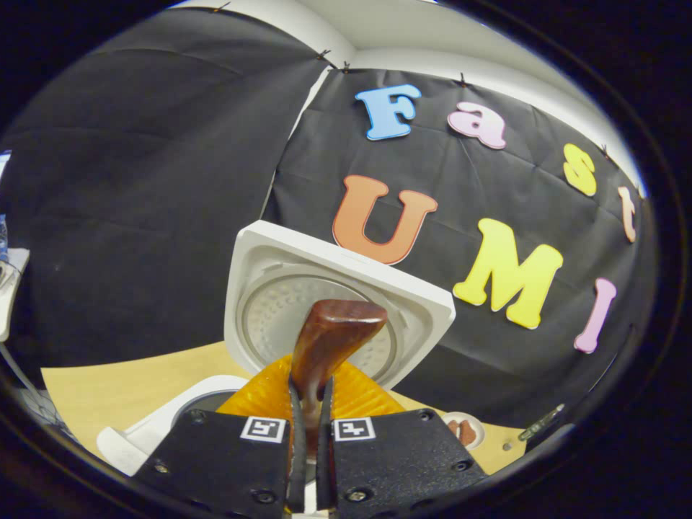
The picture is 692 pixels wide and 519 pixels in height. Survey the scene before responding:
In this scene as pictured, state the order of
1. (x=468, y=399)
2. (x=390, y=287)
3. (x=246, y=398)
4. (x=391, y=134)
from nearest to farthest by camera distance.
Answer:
(x=246, y=398), (x=390, y=287), (x=468, y=399), (x=391, y=134)

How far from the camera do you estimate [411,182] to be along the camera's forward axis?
73.0 cm

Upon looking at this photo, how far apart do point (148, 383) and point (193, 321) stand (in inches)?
24.01

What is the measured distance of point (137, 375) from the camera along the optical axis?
0.262 m

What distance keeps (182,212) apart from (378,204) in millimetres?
703

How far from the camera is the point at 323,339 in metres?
0.082

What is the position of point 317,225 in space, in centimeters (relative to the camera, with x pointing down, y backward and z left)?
(-13.8, -82.5, 10.1)

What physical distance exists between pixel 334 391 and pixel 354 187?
78.1 cm

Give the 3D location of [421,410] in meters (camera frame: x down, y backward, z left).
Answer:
(0.064, -0.067, -0.032)

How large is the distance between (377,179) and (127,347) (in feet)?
4.690

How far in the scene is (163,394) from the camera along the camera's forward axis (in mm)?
261

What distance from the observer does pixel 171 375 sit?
1.052ft

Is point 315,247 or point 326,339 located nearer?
point 326,339

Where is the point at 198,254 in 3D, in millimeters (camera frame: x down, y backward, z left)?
(-25, -717, 530)

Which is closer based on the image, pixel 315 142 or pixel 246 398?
pixel 246 398

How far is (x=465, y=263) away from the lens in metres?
0.668

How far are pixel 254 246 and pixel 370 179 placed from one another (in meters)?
0.661

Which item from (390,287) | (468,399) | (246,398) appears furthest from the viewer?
(468,399)

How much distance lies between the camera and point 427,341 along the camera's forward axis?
205 mm

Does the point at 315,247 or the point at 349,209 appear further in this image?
the point at 349,209

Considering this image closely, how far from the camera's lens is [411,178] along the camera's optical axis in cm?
73.0

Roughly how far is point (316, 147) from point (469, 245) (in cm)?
70.9

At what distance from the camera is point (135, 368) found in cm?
27.5
